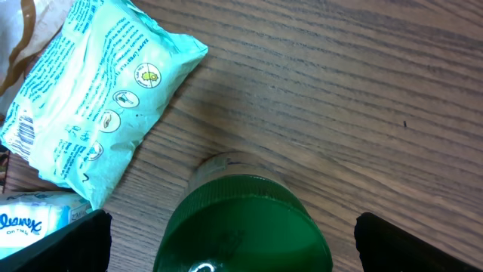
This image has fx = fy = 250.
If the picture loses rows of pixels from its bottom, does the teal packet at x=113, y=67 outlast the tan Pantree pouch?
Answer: No.
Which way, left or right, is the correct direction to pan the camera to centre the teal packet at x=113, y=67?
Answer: Left.
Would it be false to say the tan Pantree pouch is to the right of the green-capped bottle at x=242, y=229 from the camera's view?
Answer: Yes.
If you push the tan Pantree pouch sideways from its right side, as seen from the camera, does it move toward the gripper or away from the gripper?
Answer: Away from the gripper.
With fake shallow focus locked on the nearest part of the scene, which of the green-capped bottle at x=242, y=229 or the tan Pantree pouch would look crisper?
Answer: The green-capped bottle.
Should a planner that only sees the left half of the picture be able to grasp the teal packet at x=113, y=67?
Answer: Yes.
